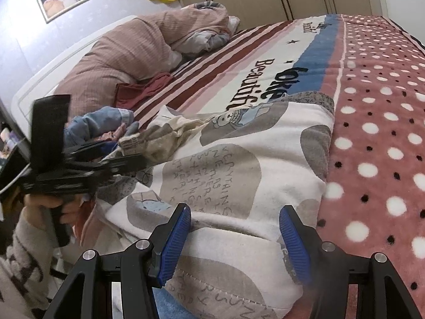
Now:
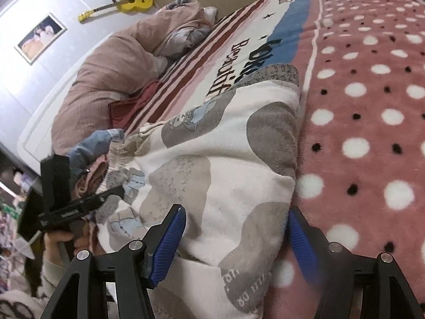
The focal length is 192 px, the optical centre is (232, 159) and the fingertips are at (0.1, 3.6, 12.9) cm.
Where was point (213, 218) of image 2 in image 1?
[265, 206]
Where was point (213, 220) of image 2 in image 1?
[264, 207]
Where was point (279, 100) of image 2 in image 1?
[326, 124]
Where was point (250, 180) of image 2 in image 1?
[300, 180]
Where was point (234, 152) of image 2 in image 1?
[288, 156]
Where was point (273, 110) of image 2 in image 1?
[321, 131]
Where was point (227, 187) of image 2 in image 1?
[279, 182]
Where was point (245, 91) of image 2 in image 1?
[297, 107]
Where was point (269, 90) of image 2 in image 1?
[317, 113]
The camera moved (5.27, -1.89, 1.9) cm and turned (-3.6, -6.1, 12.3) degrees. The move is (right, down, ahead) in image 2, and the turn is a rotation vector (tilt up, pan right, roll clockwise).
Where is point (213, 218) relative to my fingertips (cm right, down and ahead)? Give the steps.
Same point in image 1: (265, 206)
Lens distortion: small
Without the rotation = (265, 206) rotated by (3.6, 6.1, -12.3) degrees = (294, 184)
Disparity in x = 294 − 213 = 81 px
Pixels from centre = 294 − 232 = 62 px
Depth = (focal length × move right − pixels from centre × move ahead) ÷ disparity = (192 × 5.27 − 62 × 1.9) ÷ 81 = (1011.84 − 117.8) ÷ 81 = 894.04 ÷ 81 = 11.0 cm
Right of the camera = (x − centre x) × depth ÷ focal length = (213 − 232) × 11.0 ÷ 192 = -1.1 cm
Down from the camera = (y − centre y) × depth ÷ focal length = (218 − 159) × 11.0 ÷ 192 = 3.4 cm
From the fingertips = (right, down, depth) − fingertips = (-1.1, 3.4, 11.0) − (0.1, 3.6, 12.9) = (-1.2, -0.2, -1.9) cm
Between the fingers? yes
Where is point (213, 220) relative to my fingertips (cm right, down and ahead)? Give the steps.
Same point in image 1: (264, 207)
Lens distortion: small
Without the rotation = (264, 207) rotated by (3.6, 6.1, -12.3) degrees = (293, 185)
Disparity in x = 293 − 213 = 80 px
Pixels from centre = 293 − 232 = 61 px
Depth = (focal length × move right − pixels from centre × move ahead) ÷ disparity = (192 × 5.27 − 61 × 1.9) ÷ 80 = (1011.84 − 115.9) ÷ 80 = 895.94 ÷ 80 = 11.2 cm
Right of the camera = (x − centre x) × depth ÷ focal length = (213 − 232) × 11.2 ÷ 192 = -1.1 cm
Down from the camera = (y − centre y) × depth ÷ focal length = (220 − 159) × 11.2 ÷ 192 = 3.6 cm
From the fingertips = (right, down, depth) − fingertips = (-1.1, 3.6, 11.2) − (0.1, 3.6, 12.9) = (-1.2, 0.0, -1.7) cm
Between the fingers? yes
